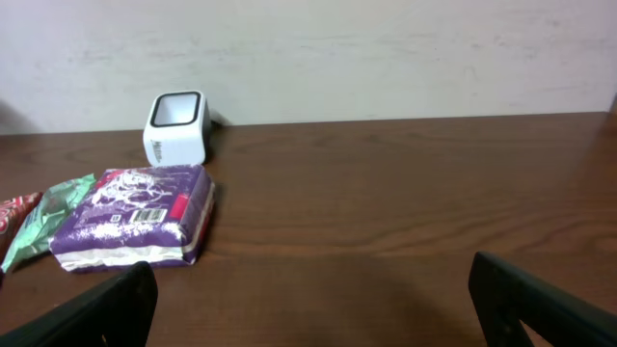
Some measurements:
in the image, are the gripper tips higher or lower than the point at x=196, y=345 higher
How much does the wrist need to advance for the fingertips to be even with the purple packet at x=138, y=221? approximately 17.6 centimeters
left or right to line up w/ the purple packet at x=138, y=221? left
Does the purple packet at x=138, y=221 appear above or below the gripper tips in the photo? above
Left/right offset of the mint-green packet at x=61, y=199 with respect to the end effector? left: 28.5 centimeters
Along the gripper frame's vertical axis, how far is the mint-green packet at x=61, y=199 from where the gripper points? down: 10.6 centimeters
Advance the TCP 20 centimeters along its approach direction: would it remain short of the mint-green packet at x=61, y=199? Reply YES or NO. YES
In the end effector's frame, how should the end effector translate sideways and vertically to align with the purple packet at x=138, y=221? left: 16.0 centimeters, down: 9.4 centimeters
